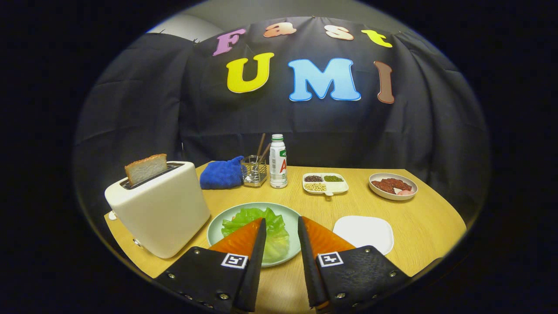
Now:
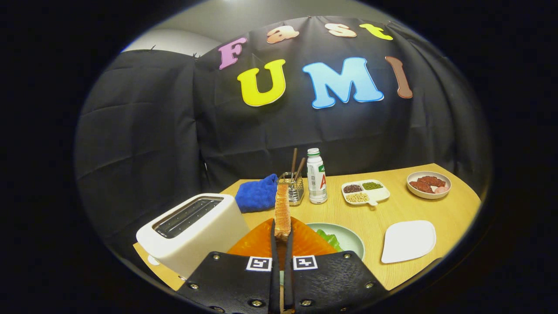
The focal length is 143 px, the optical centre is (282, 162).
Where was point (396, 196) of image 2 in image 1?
[355, 192]
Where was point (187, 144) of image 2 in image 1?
[168, 123]
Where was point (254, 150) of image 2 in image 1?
[228, 134]
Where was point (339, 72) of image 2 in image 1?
[322, 70]
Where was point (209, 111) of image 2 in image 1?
[194, 94]
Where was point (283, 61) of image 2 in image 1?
[272, 54]
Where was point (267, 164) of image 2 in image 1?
[239, 148]
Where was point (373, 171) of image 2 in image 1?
[339, 167]
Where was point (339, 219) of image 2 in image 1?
[293, 204]
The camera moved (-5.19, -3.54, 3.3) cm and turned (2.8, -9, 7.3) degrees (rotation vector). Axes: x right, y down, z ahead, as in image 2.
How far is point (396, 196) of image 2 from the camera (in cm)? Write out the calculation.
In image 1: (355, 192)
Lens distortion: too large to triangulate
Depth by eye ~ 36.7 cm
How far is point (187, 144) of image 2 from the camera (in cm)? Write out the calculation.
In image 1: (168, 123)
Lens distortion: too large to triangulate
Depth by eye ~ 83.6 cm
